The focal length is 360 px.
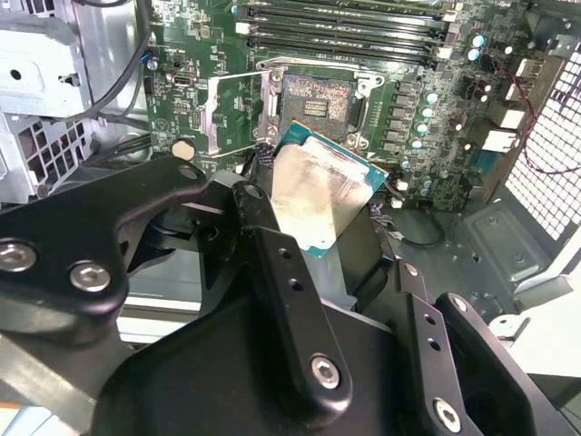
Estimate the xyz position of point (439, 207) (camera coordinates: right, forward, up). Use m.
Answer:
(0.150, 0.357, 0.009)

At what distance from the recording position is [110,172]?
357 millimetres

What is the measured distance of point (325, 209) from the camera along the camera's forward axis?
144 mm

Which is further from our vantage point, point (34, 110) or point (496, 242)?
point (496, 242)

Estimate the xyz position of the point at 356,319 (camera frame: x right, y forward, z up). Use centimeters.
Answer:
(1.6, 8.6, -2.5)

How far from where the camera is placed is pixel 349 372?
0.071 m

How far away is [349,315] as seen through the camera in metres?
0.086

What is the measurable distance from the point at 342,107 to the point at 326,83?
25 millimetres

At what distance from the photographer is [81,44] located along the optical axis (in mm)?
289

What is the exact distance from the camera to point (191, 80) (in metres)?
0.288

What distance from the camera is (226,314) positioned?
0.237 feet

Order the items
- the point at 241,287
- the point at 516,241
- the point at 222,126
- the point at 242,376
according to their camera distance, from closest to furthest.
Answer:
the point at 242,376 → the point at 241,287 → the point at 516,241 → the point at 222,126

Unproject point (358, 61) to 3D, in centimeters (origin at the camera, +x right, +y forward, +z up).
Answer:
(5.4, 28.0, 12.1)

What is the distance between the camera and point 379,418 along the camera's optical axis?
6.6 centimetres

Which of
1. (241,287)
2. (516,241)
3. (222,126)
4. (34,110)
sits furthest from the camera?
(222,126)

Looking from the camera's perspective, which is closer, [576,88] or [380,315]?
[380,315]

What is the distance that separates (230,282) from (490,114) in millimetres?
285

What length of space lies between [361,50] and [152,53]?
161mm

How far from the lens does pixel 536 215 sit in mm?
260

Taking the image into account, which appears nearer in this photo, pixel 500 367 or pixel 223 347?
pixel 223 347

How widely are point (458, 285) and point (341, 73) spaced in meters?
0.190

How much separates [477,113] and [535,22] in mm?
72

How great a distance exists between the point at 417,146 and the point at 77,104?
0.260m
